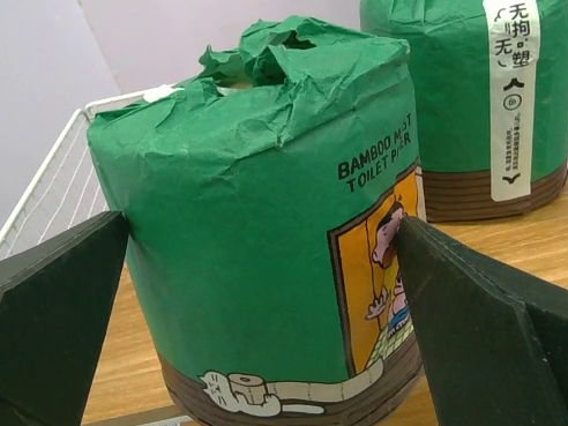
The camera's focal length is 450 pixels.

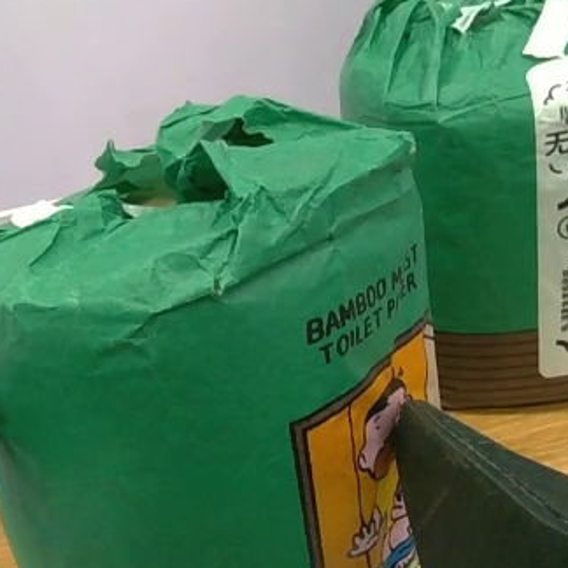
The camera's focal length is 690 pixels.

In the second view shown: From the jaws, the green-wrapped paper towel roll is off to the right as seen in the photo.
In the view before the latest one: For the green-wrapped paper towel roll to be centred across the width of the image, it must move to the left.
